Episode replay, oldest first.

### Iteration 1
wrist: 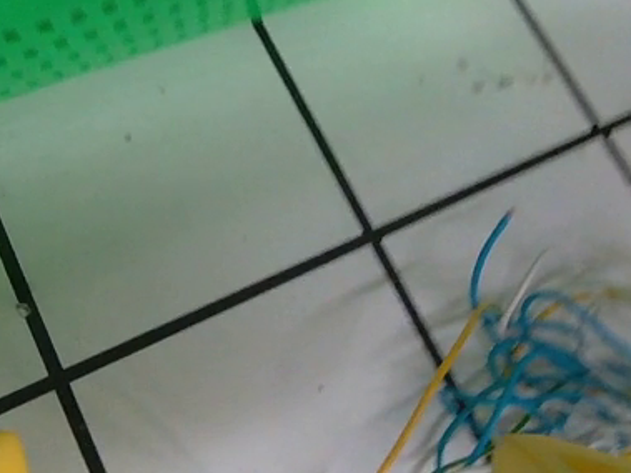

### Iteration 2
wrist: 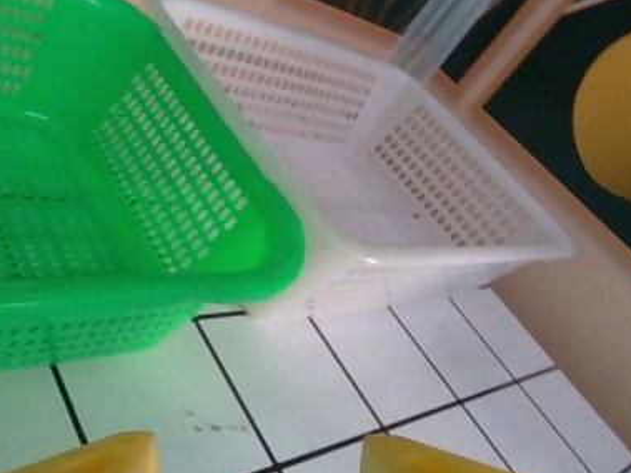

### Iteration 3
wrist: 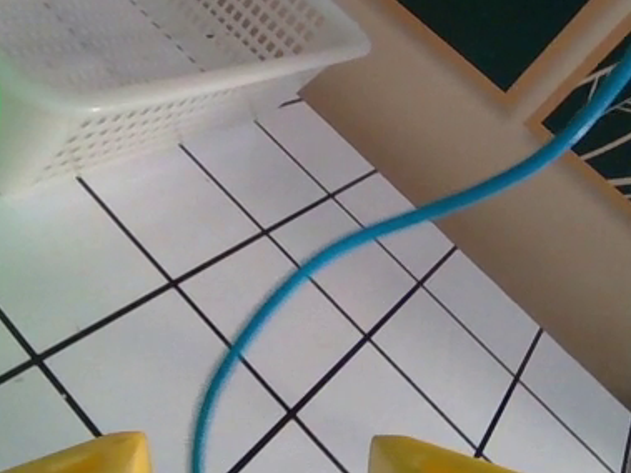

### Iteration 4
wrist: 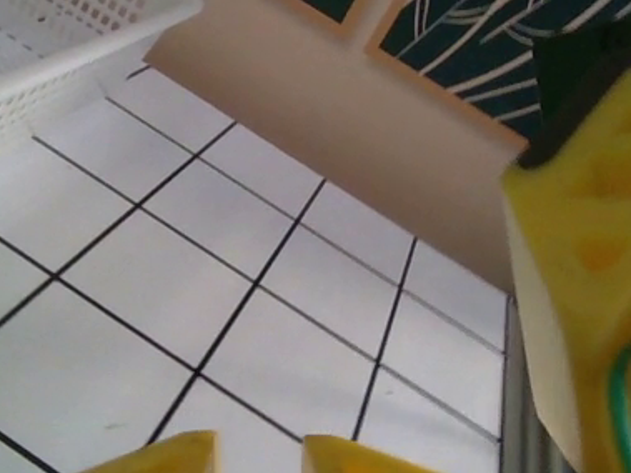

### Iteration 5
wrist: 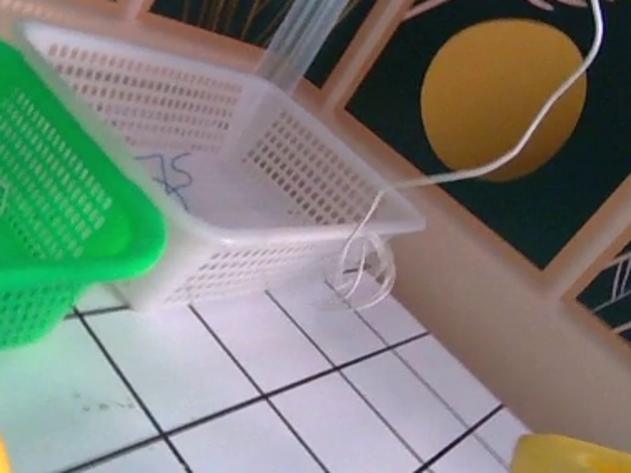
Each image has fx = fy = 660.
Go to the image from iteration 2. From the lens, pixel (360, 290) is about 43cm away.
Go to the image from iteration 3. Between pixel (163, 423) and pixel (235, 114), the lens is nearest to pixel (163, 423).
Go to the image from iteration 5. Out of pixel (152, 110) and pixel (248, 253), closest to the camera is pixel (248, 253).
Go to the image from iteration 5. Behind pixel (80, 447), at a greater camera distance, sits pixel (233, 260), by 11cm.
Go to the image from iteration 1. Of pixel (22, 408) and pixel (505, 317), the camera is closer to pixel (22, 408).
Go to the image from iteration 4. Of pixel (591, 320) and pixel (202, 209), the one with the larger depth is pixel (202, 209).
